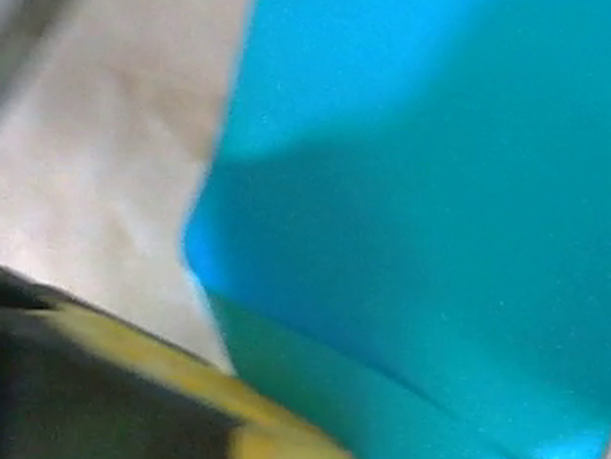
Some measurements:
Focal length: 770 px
What's the camera depth reading for point <538, 341>? I need it in cm. Number only. 12.2
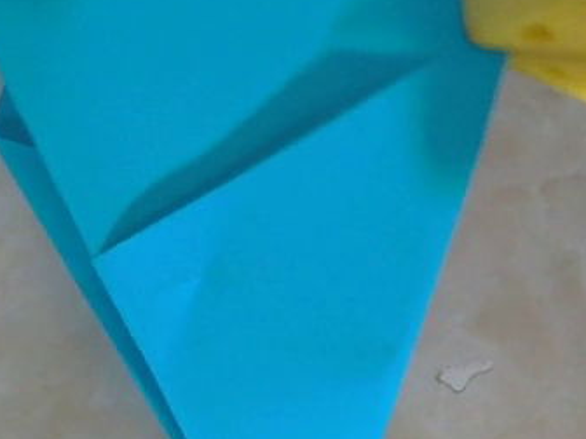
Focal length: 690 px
What's the camera depth reading for point <217, 378>? I need it in cm. Number only. 11.3
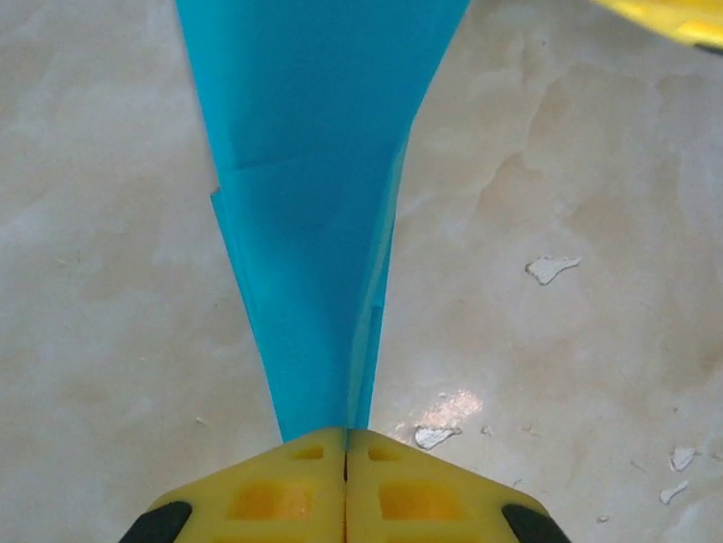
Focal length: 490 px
What's the camera depth reading for point <630, 500>? I need it in cm. Number only. 13.7
